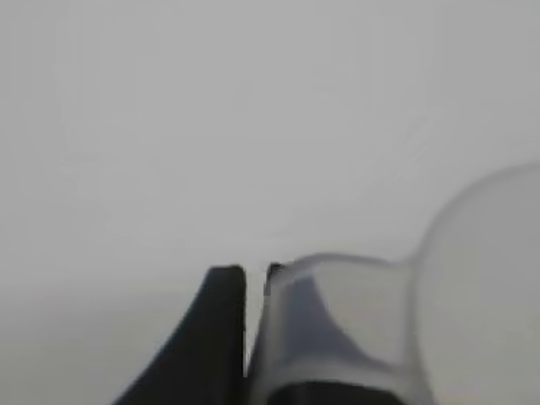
Of point (361, 69) and point (163, 270), the one sitting further away is point (361, 69).
The z-distance from the camera to point (319, 79) is 10.2 inches.
The straight-line distance between point (73, 57) and point (133, 238) is 3.5 inches.
Point (286, 126) is at a depth of 9.5 inches.
Point (133, 238) lies at roughly 8.1 inches from the camera.
Point (256, 245) and point (319, 79) sit about 3.1 inches from each other.
Seen from the camera, point (256, 245) lies at a depth of 8.2 inches.
